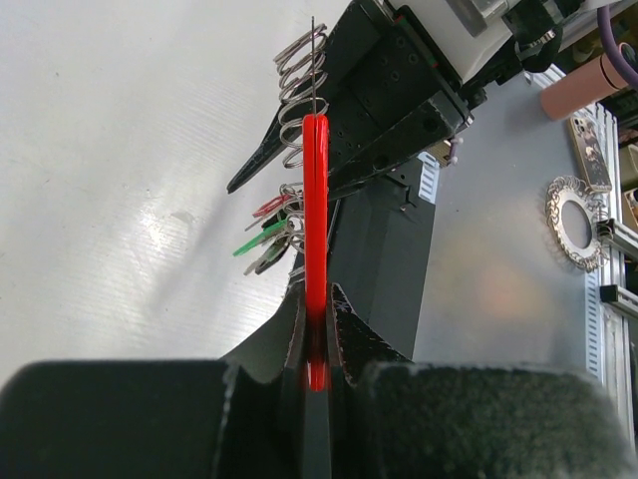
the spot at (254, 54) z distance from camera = 43.5cm
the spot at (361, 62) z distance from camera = 20.4cm
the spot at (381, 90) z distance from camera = 21.3cm
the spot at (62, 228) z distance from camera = 31.1cm
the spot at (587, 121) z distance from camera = 74.1cm
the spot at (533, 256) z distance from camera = 58.7cm
